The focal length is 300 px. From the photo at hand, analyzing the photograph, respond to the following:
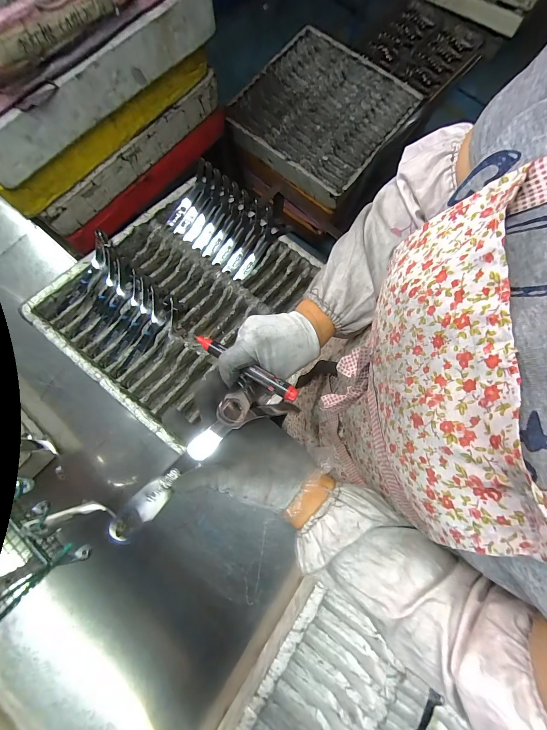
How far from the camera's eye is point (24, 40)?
0.45 meters

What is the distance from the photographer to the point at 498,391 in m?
0.15

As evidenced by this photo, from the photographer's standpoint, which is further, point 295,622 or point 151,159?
point 151,159

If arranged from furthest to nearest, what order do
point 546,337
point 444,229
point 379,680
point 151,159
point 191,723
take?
1. point 151,159
2. point 191,723
3. point 379,680
4. point 444,229
5. point 546,337

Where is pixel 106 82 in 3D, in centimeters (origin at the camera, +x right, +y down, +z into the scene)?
(-30.7, -51.8, 55.7)

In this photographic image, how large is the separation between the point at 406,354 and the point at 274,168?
44.33 inches

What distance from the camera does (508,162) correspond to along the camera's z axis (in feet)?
0.56

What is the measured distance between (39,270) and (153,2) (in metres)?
0.58

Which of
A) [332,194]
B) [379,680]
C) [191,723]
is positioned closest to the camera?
[379,680]

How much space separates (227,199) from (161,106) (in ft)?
0.73

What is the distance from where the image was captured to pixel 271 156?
3.406 feet

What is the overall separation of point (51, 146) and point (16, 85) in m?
0.09

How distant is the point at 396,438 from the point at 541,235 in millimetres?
136

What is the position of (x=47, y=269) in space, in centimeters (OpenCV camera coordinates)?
(-56.3, -23.8, 75.7)

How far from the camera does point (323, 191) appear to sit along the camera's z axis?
101.5 centimetres

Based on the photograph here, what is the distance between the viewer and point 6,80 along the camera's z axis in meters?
0.46

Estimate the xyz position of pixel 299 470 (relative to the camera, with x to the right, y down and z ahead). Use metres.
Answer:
(0.025, 0.102, 0.292)

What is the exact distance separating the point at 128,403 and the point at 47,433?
0.24 meters

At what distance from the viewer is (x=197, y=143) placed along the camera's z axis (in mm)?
811

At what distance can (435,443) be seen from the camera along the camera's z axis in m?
0.17

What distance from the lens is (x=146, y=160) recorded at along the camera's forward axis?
0.73 meters

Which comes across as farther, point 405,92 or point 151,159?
point 405,92

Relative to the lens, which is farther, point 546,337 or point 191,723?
point 191,723
